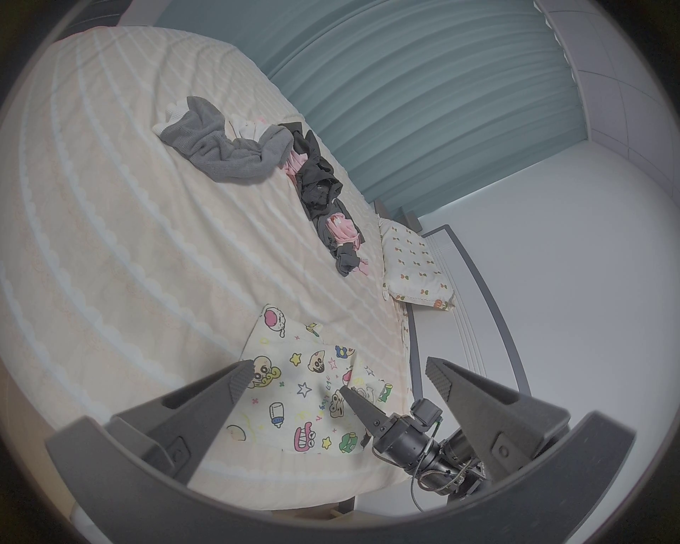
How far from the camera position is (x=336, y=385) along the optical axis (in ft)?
0.994

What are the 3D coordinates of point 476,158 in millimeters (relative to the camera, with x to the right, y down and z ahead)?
(1138, -939, 1137)

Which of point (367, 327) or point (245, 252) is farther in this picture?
point (367, 327)

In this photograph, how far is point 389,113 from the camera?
102.9cm

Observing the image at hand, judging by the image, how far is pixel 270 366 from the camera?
0.723 feet

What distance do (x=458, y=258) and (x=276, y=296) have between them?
3.626 ft

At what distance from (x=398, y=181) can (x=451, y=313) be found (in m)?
1.152

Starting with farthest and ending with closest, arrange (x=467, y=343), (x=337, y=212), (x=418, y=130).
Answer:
(x=418, y=130), (x=467, y=343), (x=337, y=212)

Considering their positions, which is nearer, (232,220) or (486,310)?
(232,220)

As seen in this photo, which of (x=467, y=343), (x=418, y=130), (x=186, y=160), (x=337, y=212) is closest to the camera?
(x=186, y=160)

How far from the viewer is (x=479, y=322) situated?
700 mm

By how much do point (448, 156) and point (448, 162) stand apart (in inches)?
2.00

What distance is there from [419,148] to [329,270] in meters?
1.331

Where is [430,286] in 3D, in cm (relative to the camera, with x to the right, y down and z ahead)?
(45.3, 7.1, 85.0)

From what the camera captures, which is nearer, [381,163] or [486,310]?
[486,310]

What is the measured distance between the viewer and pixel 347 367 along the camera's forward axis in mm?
362

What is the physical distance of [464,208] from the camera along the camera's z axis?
127.7 cm

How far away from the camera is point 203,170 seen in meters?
0.263

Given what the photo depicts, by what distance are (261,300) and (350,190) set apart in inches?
36.88

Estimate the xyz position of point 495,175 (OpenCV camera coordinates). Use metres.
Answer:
(1.383, -0.854, 1.195)

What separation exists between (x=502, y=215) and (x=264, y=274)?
148.4cm

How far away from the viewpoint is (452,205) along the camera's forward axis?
1.409 m

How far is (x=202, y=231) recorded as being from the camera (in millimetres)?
242
